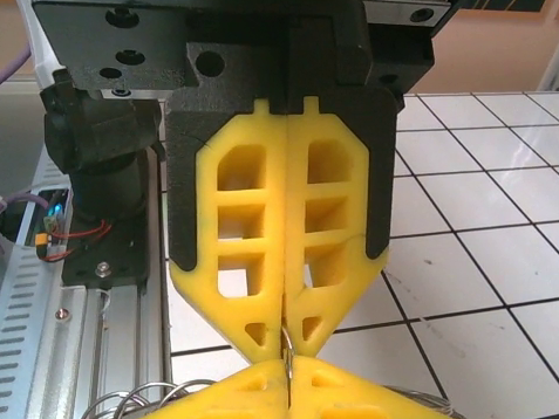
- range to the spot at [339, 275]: 11.3 cm.
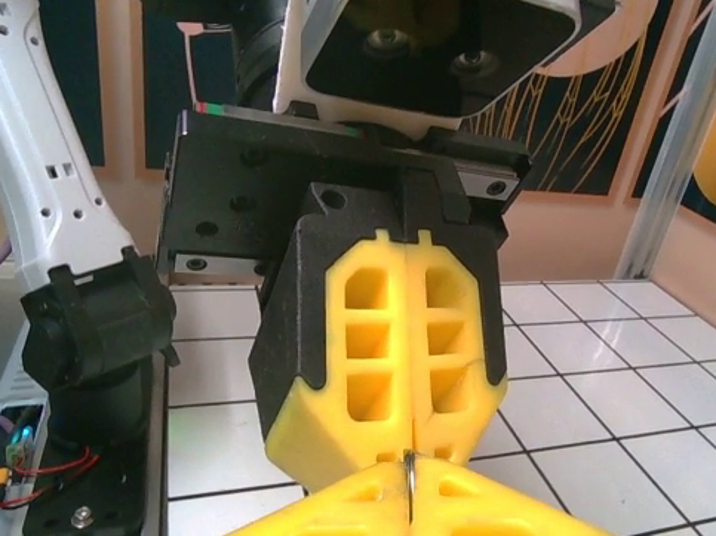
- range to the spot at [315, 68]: 12.5 cm.
